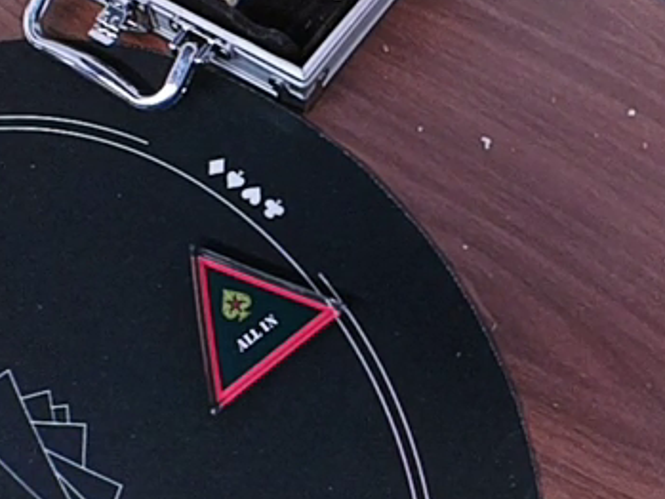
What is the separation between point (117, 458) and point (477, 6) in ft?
0.92

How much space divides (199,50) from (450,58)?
0.407ft

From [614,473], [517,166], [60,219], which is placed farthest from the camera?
[517,166]

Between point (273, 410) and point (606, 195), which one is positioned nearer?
point (273, 410)

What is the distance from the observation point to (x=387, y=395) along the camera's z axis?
25.7 centimetres

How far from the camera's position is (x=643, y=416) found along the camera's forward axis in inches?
10.23

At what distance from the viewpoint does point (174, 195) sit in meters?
0.28

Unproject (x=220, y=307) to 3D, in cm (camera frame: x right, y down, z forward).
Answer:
(-4.7, 2.4, 26.4)

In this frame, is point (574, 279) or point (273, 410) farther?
point (574, 279)

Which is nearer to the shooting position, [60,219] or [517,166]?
[60,219]

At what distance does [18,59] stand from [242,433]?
0.22m

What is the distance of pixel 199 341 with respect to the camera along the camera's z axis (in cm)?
26.0

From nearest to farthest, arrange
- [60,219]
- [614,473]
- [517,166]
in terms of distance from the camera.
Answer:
[614,473]
[60,219]
[517,166]

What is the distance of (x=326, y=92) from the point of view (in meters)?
0.30

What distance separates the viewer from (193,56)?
0.27m

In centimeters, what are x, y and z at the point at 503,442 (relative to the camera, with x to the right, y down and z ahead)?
(6.9, 8.0, 25.2)

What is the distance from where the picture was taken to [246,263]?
0.27 meters

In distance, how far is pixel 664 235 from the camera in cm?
28.8

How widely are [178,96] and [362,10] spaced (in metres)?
0.09

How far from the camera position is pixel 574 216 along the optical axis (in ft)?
0.94

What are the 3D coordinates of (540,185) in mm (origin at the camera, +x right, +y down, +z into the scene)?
(97, -30, 292)

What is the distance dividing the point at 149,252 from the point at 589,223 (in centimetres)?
20.0

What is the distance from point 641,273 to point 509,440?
0.10 metres
